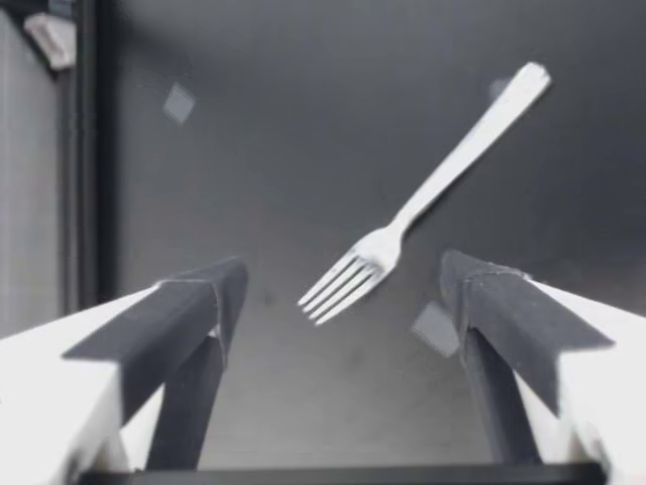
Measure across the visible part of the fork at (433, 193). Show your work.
Actual size: about 19.3 cm
Edge pixels: (312, 319), (548, 74)
Apparent size = sqrt((548 - 312)^2 + (319 - 74)^2) = 340 px
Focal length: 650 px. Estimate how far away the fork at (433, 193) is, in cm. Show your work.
Depth = focal length * actual size / apparent size = 650 * 19.3 / 340 = 36.9 cm
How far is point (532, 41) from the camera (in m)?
0.333
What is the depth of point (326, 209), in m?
0.387
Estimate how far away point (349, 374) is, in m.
0.384
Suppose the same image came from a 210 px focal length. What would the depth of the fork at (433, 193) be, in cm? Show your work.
Depth = focal length * actual size / apparent size = 210 * 19.3 / 340 = 11.9 cm
